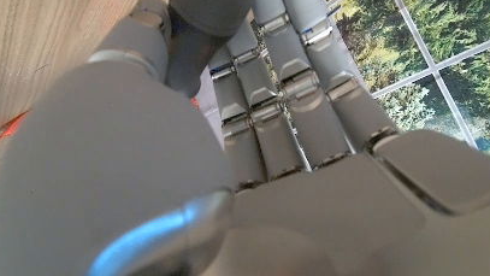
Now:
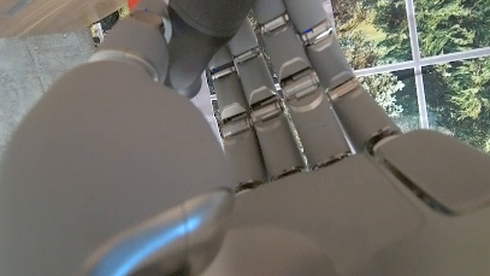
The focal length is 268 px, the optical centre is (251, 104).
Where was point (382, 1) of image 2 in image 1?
[386, 28]
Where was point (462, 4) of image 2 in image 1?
[456, 11]
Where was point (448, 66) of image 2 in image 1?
[462, 64]
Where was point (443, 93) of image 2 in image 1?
[466, 87]
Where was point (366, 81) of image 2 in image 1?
[394, 95]
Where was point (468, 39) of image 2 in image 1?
[472, 37]
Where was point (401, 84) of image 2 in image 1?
[426, 90]
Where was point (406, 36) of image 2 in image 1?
[416, 50]
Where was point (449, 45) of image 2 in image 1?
[457, 46]
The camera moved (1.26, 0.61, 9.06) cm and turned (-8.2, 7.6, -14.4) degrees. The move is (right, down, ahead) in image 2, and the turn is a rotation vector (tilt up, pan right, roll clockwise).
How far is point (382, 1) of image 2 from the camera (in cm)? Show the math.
Same point in image 1: (386, 28)
Lens distortion: small, but non-square pixels can throw off triangulation
Depth ≈ 43.4 cm
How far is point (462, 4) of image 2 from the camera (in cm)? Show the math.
Same point in image 1: (456, 11)
Lens distortion: small, but non-square pixels can throw off triangulation
Depth ≈ 38.6 cm
